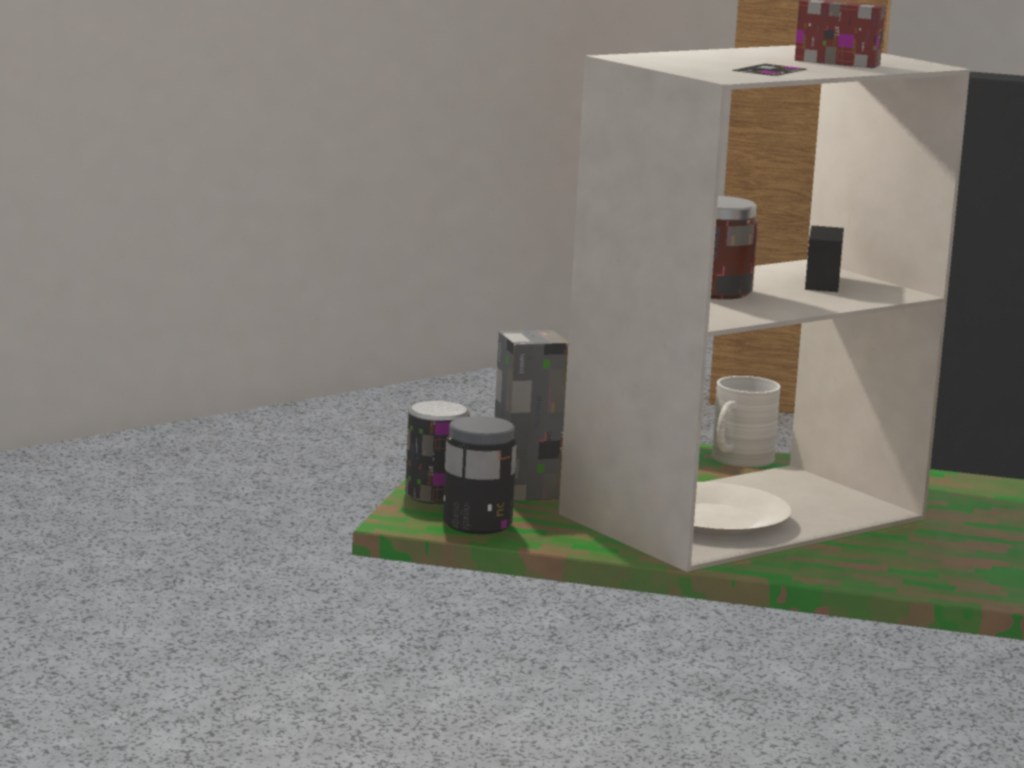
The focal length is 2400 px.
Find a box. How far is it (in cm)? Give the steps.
Location: (839, 33)
Edge pixels: (797, 29), (882, 37)
Size in the image = sqrt((882 - 797)**2 + (37 - 29)**2) = 85 px
True size ~ 9.8 cm
Depth = focal length * true size / size in the image = 2400 * 9.8 / 85 = 276.7 cm
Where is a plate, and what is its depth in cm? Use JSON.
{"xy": [735, 509], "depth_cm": 287.8}
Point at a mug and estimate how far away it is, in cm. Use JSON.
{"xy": [745, 421], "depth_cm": 306.8}
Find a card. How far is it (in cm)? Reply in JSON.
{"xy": [769, 69], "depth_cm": 267.4}
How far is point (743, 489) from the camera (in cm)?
291.3
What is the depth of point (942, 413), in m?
4.990
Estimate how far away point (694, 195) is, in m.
2.596
